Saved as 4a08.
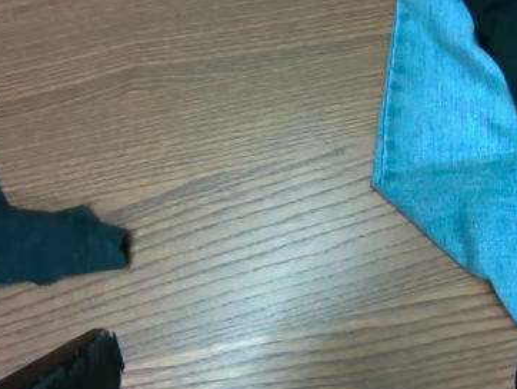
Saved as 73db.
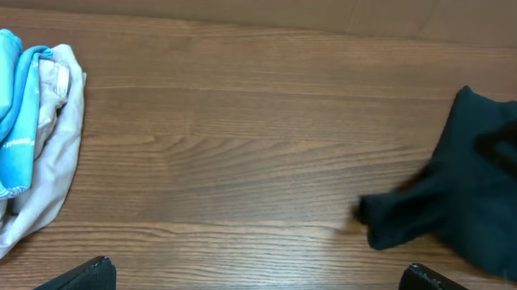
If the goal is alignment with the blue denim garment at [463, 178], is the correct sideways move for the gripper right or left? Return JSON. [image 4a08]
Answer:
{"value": "right"}
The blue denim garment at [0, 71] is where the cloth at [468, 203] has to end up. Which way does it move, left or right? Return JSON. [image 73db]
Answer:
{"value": "left"}
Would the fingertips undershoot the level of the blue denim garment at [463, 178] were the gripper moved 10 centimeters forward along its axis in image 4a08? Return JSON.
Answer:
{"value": true}
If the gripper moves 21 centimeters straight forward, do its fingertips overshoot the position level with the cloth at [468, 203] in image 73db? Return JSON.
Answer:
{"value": false}
